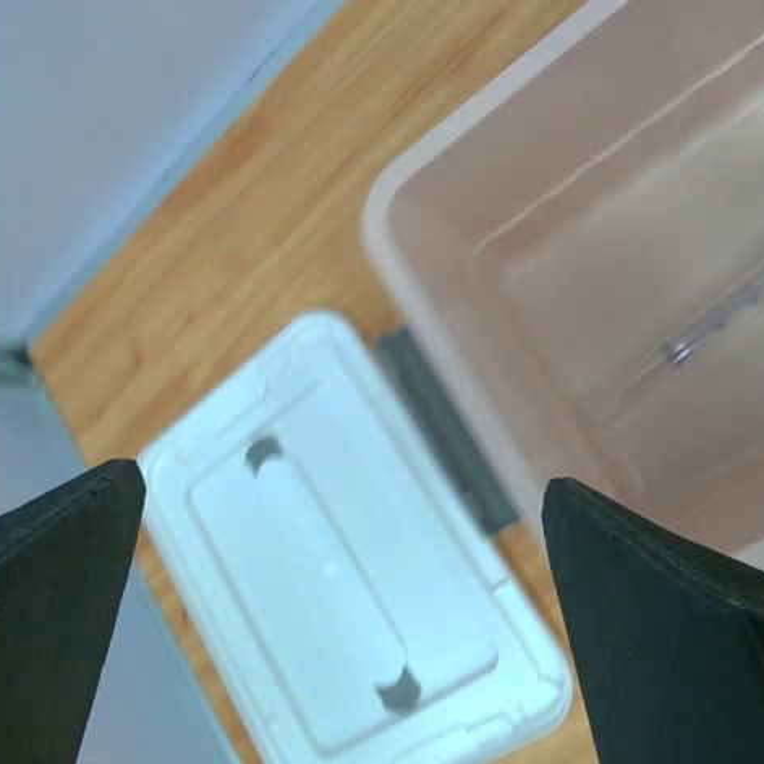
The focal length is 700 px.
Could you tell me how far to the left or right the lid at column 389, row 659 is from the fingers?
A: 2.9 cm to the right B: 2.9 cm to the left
A

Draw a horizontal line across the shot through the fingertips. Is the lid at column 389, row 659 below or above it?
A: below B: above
A

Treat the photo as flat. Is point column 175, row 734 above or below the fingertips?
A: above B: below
B

